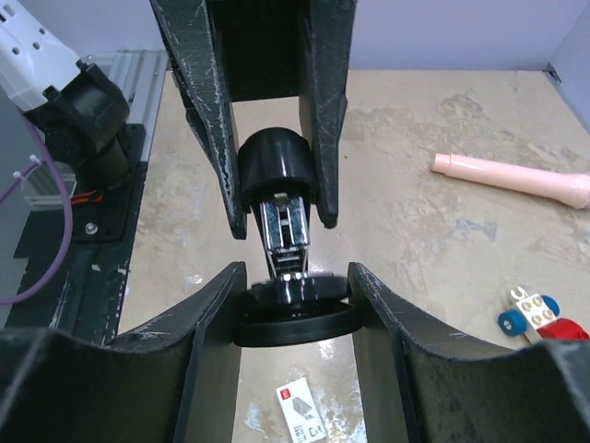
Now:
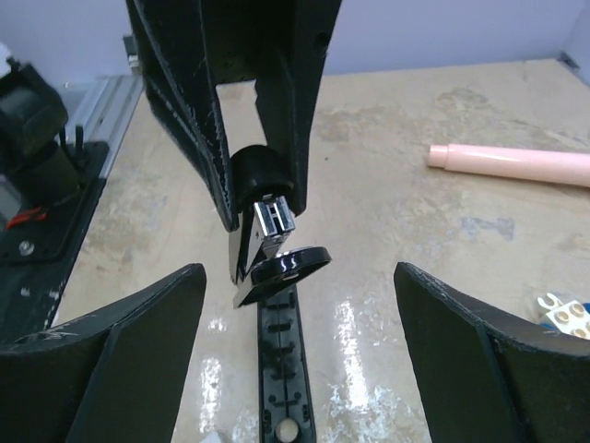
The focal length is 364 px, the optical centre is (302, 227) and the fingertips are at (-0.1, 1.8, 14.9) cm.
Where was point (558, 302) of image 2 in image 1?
[524, 294]
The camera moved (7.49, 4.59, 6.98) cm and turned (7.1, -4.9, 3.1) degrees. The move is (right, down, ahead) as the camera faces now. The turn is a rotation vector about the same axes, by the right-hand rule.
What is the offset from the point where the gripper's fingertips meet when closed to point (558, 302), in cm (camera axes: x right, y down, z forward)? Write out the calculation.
Same point in image 1: (524, 294)
Lens distortion: small
Corrected for the turn = (524, 294) rotated by (-7.1, 4.9, -3.1) degrees = (582, 333)
Parallax in y = 333 - 302 = 31 px
Pixels from centre = 333 - 227 = 106 px
Depth = (focal length × move down - pixels from centre × move ahead) / parallax = (364 × 4.59 - 106 × 6.98) / 31 = (1670.76 - 739.88) / 31 = 930.88 / 31 = 30.0 cm
Right of the camera ≈ 21.4 cm
Down from the camera ≈ 6.3 cm
Offset = (right, down, depth) - fingertips = (21.4, 6.3, 30.0) - (-0.1, 1.8, 14.9) = (21.5, 4.5, 15.1) cm
Between the fingers? no
